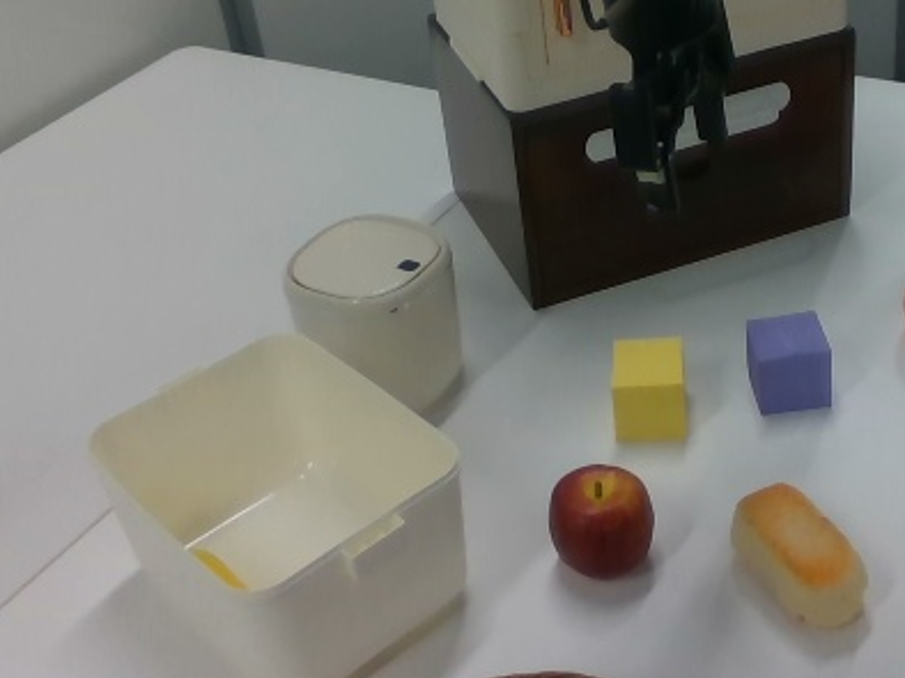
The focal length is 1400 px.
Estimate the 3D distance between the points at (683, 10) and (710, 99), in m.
0.127
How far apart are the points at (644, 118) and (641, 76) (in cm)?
3.0
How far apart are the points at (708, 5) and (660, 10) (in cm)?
3.5
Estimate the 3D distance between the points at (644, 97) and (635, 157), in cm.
4.6
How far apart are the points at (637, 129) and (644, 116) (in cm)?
1.2
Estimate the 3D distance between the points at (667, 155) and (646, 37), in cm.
8.0
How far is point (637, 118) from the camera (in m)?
0.899
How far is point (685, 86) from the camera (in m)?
0.929
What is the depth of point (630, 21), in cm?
90.1
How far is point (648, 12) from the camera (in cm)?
89.1
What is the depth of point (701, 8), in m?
0.898
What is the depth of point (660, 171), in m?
0.934
